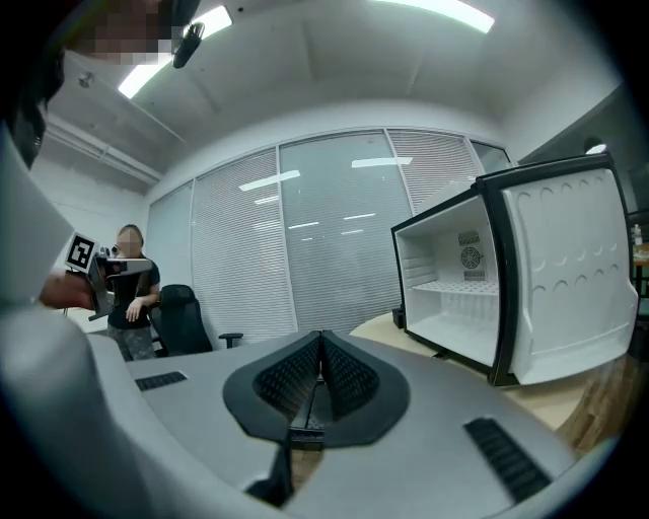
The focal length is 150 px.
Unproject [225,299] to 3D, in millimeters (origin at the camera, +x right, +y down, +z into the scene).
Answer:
(-939, 385, 1279)

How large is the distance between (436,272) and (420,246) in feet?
0.47

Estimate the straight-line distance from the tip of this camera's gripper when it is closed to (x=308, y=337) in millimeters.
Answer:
12

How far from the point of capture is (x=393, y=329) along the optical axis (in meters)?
0.70

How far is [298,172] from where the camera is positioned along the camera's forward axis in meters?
1.28

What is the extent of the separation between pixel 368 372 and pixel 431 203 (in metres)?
0.56

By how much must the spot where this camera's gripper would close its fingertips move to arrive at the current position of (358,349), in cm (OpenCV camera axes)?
(2.6, -0.2, -2.8)

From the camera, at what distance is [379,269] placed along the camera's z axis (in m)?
1.17

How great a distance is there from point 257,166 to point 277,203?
503 millimetres

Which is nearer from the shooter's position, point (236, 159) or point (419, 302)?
point (419, 302)

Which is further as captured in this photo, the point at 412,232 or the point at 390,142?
the point at 390,142

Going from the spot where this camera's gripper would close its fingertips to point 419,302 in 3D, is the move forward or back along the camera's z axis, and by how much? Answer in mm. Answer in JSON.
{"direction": "forward", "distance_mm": 476}

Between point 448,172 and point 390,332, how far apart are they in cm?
156.4

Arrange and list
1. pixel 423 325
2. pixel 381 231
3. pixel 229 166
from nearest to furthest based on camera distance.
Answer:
pixel 423 325 → pixel 381 231 → pixel 229 166

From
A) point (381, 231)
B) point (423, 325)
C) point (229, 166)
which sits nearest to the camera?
point (423, 325)

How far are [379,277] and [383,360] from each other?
3.862ft

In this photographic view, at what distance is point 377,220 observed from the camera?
1193 mm

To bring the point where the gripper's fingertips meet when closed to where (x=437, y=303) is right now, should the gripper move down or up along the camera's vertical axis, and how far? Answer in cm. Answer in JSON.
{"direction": "down", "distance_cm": 15.0}

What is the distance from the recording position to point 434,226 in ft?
1.58

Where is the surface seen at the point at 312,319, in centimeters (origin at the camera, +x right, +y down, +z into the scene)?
(-10.0, 49.7, 119.9)

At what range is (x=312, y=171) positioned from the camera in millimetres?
1269

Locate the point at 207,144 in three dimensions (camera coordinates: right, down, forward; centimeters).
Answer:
(-155.5, -151.4, 144.6)

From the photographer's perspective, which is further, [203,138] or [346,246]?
[203,138]

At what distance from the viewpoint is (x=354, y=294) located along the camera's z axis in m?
1.18

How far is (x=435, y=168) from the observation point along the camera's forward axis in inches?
45.61

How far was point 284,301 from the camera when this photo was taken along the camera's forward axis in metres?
1.23

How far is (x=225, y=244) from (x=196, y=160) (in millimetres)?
1374
